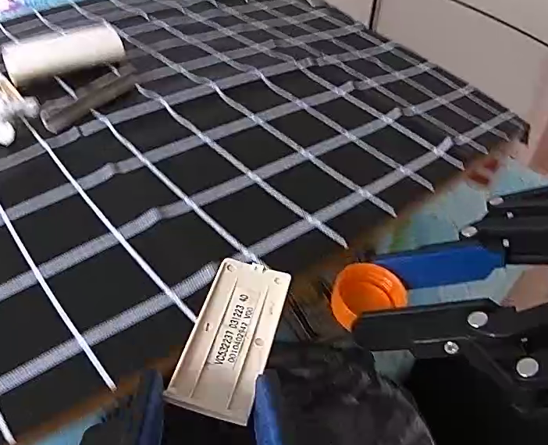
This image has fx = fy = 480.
Operator: How far away from the viewer does point (315, 153) sit? Tell me briefly.
Robot: Somewhere near 33.0 centimetres.
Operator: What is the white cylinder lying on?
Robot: It is lying on the black and white checked cloth.
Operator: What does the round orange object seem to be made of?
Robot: Plastic
Operator: Guess how far the cap at (368, 290) is from the lens. Answer in a sentence.
Robot: It's about 19.2 centimetres away.
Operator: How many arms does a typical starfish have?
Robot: Five
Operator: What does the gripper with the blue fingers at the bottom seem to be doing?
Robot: Holding a flat beige piece with printed text
